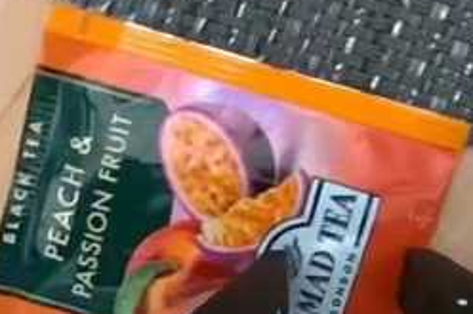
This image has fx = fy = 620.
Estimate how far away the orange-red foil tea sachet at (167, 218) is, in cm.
11.7
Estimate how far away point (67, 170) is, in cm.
11.6
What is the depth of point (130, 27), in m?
0.118
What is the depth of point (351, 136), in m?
0.104
